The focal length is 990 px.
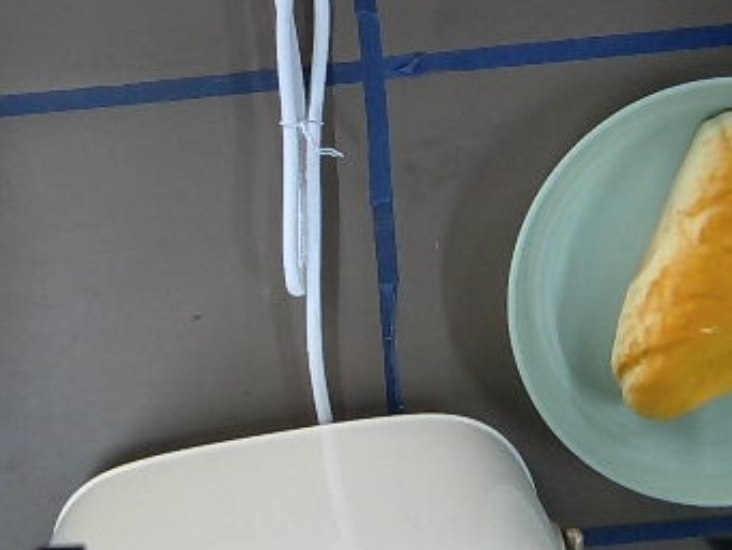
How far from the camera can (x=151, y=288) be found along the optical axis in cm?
47.5

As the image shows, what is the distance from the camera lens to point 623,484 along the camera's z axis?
0.48 meters

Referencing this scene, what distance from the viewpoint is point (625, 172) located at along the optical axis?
46.7 centimetres

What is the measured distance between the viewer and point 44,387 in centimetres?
48.3

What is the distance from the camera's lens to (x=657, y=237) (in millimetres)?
460

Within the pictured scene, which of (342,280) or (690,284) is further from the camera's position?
(342,280)

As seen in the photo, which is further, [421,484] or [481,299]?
[481,299]

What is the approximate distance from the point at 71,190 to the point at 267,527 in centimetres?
18.3

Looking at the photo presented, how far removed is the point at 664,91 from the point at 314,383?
208 millimetres

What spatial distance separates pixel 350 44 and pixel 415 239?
9.7 centimetres

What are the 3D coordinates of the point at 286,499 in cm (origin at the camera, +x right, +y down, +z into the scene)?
(-3.3, 9.2, 41.7)

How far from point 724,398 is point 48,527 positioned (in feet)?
1.11

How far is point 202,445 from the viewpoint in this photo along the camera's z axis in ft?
1.62

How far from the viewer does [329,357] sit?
1.595 feet

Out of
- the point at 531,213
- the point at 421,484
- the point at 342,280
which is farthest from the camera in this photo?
the point at 342,280

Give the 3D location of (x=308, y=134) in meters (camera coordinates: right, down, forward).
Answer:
(-0.026, -0.064, 0.444)

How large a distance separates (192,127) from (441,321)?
0.15 m

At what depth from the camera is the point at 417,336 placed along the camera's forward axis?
1.594 feet

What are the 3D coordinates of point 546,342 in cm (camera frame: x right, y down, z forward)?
(8.5, 3.2, 48.1)

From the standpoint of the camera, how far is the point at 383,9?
17.76 inches

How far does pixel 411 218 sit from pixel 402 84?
2.49 inches

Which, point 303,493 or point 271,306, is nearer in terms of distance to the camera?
point 303,493

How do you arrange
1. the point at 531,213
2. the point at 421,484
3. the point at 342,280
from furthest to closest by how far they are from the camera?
the point at 342,280 → the point at 531,213 → the point at 421,484
